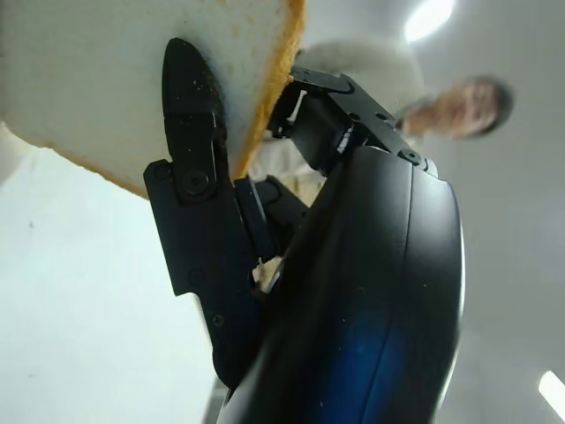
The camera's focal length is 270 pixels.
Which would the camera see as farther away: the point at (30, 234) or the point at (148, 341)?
the point at (148, 341)
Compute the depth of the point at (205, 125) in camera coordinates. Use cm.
8.2 centimeters
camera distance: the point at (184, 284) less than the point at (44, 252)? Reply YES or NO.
YES
